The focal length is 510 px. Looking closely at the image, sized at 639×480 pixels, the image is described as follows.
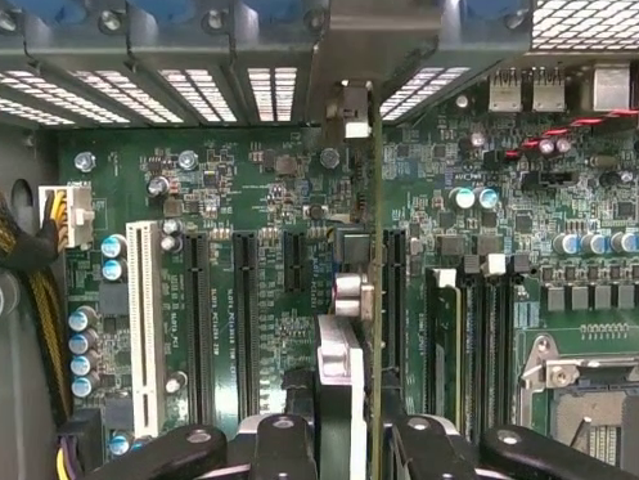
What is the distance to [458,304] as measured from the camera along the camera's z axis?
0.616 feet

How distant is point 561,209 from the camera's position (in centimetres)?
21.9

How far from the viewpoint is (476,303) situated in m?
0.21

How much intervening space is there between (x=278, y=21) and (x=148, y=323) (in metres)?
0.14

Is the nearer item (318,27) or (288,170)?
(318,27)

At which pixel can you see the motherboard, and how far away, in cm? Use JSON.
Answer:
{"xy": [287, 170], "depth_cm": 20.9}

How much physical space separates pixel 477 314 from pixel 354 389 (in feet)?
0.36

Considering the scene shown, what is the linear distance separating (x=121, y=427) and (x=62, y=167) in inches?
4.32

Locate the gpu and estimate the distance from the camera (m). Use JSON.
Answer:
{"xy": [343, 387], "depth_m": 0.122}

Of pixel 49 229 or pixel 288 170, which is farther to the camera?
pixel 288 170

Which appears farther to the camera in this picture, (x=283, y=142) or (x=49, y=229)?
(x=283, y=142)

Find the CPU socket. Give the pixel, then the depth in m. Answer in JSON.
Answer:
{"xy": [601, 387], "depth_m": 0.224}

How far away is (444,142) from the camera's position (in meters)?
0.21

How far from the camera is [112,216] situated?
0.676 feet

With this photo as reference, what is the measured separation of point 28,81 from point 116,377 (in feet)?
0.44

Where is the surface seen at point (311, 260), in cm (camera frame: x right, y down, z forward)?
(-0.3, 0.9, 21.3)

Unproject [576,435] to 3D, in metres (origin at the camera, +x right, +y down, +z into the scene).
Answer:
(0.113, 0.086, 0.225)

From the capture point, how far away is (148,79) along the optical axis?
0.12 meters

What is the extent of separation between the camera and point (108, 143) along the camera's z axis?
0.20m

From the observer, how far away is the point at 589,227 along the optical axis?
0.22m
